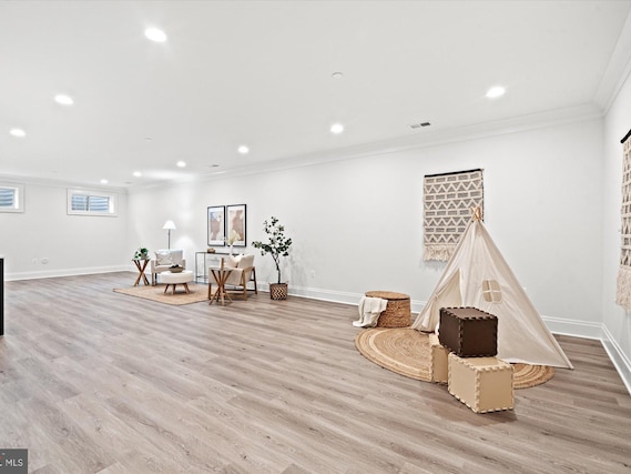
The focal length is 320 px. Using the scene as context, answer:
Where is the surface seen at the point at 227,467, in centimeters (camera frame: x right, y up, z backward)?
(-46, -120, -163)

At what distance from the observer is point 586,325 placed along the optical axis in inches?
151

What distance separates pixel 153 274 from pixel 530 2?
25.0 feet

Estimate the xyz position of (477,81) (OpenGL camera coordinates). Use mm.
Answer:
(1575, 1513, -3134)

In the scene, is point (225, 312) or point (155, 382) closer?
point (155, 382)

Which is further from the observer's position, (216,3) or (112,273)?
(112,273)

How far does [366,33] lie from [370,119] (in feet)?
6.00

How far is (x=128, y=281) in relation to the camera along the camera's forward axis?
26.2 feet

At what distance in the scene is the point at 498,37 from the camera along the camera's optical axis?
242cm

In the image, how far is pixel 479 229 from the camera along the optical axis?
3.40 m

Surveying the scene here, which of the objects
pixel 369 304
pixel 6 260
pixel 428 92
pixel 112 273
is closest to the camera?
pixel 428 92

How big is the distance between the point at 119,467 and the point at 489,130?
5.07m

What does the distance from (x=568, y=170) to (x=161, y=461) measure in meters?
4.87

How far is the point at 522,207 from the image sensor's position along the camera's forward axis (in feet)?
13.6

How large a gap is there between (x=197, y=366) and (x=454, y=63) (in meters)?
3.55

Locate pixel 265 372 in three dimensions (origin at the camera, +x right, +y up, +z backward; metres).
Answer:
(-0.44, -1.20, -2.78)

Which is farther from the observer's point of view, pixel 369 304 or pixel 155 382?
pixel 369 304

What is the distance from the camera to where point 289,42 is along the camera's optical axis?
96.8 inches

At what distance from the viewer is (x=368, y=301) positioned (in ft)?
14.0

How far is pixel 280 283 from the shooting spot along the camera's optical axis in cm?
607

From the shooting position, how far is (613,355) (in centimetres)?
311

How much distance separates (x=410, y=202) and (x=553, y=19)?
2907mm

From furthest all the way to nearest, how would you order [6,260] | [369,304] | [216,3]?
1. [6,260]
2. [369,304]
3. [216,3]
